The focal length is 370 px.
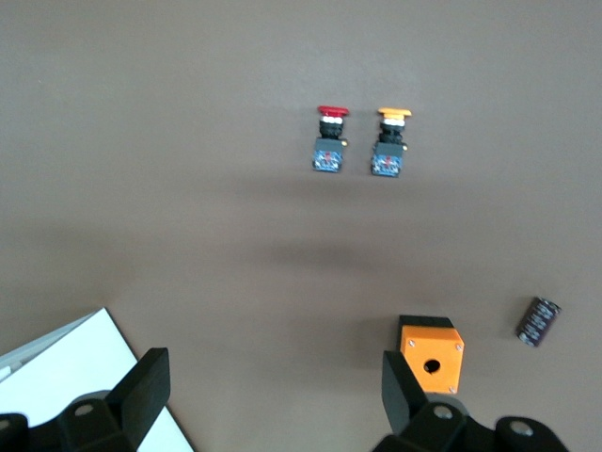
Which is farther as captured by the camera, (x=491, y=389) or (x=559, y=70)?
(x=491, y=389)

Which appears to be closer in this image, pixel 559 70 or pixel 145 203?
pixel 559 70

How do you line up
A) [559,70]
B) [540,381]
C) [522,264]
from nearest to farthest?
[559,70]
[522,264]
[540,381]

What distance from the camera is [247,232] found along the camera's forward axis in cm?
51.2

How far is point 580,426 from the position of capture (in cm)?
54.3

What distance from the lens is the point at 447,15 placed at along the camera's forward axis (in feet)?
1.371

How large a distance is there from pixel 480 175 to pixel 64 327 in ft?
2.152

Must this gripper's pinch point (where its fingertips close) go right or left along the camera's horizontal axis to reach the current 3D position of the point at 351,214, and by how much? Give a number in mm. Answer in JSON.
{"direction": "right", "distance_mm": 75}

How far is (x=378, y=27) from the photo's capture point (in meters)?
0.428

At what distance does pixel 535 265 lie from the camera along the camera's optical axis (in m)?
0.485

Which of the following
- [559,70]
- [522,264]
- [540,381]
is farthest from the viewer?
[540,381]

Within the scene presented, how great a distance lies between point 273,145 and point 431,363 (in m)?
0.357

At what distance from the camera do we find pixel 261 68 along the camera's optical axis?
0.453 metres

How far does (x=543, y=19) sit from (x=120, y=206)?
0.584 meters

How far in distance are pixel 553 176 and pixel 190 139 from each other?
469 millimetres

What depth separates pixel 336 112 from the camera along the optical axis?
0.433 m

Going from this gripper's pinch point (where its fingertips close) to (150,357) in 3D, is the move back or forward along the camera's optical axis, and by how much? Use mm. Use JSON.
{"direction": "back", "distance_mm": 27}

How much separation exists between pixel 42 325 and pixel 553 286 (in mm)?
777

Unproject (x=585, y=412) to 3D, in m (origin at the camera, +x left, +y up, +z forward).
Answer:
(-0.418, -0.275, 0.536)

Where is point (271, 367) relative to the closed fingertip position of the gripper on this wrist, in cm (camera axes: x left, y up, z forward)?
(3.9, -15.9, 40.4)

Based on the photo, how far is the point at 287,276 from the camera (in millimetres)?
524

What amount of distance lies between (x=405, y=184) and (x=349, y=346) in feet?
0.829

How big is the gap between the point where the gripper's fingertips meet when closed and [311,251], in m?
0.348

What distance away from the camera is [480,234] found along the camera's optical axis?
48.1 centimetres

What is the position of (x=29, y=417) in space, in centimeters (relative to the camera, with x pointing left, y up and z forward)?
(30.3, -21.0, 40.0)

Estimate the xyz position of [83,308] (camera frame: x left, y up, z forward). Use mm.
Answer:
(350, -128, 573)
